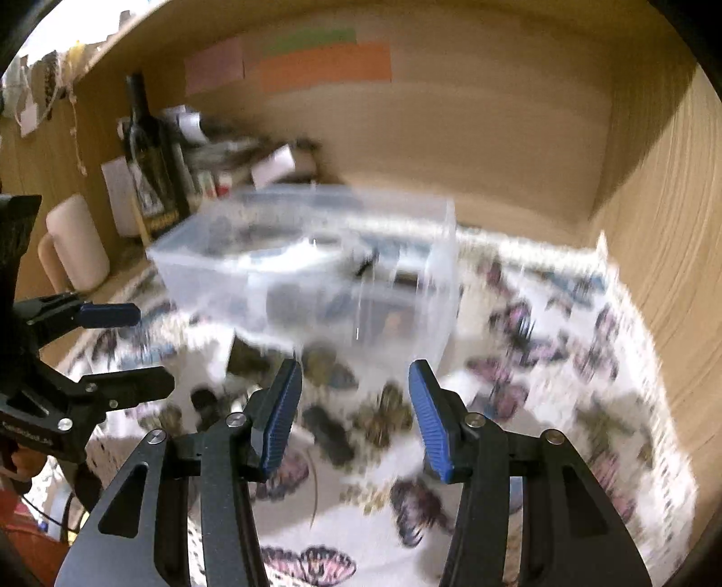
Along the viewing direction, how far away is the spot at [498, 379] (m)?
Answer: 0.183 m.
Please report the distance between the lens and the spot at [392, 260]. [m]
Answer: 0.306 m or so.
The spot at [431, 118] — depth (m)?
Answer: Approximately 0.305 m.
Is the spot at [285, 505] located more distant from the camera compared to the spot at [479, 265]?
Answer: No
